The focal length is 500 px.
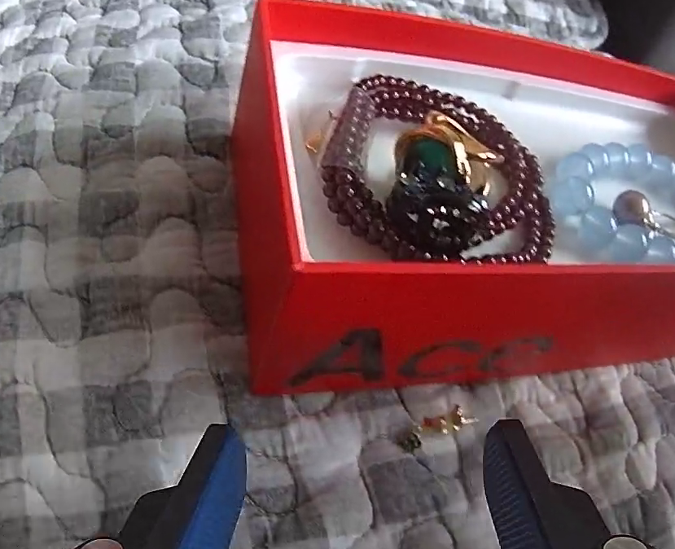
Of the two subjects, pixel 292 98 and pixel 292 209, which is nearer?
pixel 292 209

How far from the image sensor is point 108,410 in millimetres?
136

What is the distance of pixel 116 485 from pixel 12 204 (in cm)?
9.1

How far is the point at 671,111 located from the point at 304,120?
153mm

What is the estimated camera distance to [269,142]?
127 mm

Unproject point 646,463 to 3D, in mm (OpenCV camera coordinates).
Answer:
(97, 60, 165)

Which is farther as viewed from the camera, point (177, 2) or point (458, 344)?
point (177, 2)

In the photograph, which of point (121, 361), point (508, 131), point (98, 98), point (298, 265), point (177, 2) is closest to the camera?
point (298, 265)

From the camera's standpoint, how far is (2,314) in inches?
5.58

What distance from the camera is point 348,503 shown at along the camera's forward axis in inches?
5.48

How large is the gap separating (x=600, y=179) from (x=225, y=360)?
0.406ft

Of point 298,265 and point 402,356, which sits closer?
point 298,265

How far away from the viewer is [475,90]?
0.586 feet

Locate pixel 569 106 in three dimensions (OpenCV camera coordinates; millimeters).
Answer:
(79, -58, 189)

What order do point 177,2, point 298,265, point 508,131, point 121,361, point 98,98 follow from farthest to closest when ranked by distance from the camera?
point 177,2 > point 98,98 > point 508,131 > point 121,361 > point 298,265

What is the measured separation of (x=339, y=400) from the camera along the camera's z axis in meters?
0.155

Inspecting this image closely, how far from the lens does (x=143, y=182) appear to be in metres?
0.178

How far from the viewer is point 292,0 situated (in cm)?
15.4

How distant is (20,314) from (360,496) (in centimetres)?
10.0

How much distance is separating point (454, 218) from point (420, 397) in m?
0.054

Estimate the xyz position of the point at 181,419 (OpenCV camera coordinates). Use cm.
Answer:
(-3.8, 3.5, 14.0)

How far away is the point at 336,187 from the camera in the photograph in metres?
0.139

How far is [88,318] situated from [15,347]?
0.071 ft
